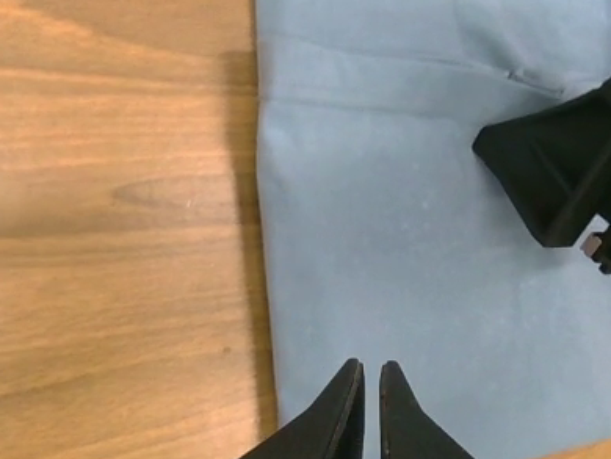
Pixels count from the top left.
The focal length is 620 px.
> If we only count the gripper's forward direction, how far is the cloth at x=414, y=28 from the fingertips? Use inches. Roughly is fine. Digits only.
8
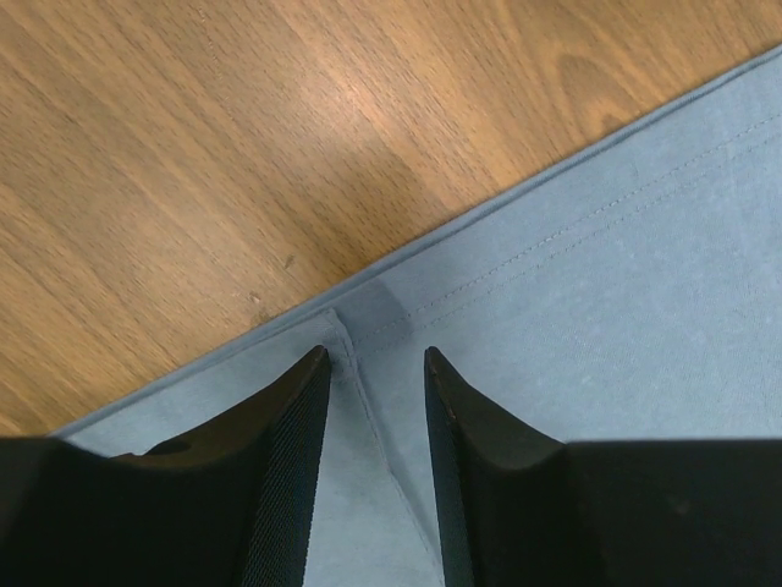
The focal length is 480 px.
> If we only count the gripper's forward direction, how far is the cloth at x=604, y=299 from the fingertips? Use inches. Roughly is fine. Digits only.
1
